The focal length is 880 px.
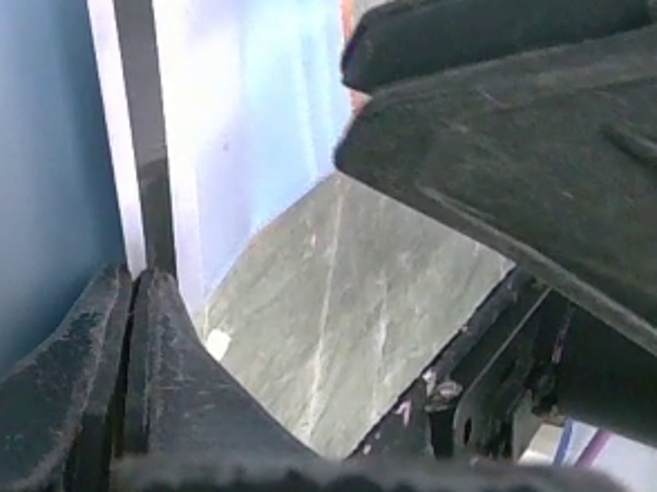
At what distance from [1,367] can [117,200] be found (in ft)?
0.103

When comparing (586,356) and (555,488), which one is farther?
(586,356)

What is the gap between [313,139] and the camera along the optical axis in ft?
0.652

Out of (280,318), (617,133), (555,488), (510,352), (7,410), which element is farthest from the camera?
(510,352)

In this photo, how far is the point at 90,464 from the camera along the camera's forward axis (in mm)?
71

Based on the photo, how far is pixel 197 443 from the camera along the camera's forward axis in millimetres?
78

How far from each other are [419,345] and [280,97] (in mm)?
143

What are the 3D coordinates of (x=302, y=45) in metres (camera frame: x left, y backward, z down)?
(0.006, -0.186, -0.043)

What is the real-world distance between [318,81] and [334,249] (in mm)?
62

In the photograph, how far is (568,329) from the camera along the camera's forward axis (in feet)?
1.220

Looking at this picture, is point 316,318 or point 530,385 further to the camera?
point 530,385

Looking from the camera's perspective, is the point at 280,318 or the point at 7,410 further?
the point at 280,318

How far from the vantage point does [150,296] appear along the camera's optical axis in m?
0.124

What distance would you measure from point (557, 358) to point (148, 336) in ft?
0.953

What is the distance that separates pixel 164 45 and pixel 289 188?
6.6 centimetres

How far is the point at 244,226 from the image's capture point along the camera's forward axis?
0.185 meters

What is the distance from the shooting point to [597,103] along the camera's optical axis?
118 mm

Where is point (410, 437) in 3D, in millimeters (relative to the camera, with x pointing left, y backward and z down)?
(-26, -312, 65)

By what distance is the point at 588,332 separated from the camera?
0.367 m

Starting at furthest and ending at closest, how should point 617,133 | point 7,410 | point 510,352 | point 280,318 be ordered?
1. point 510,352
2. point 280,318
3. point 617,133
4. point 7,410

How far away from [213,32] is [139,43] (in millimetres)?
27

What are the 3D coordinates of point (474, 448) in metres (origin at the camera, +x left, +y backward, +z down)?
(-0.052, -0.342, 0.074)

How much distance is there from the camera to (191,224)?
0.159 meters
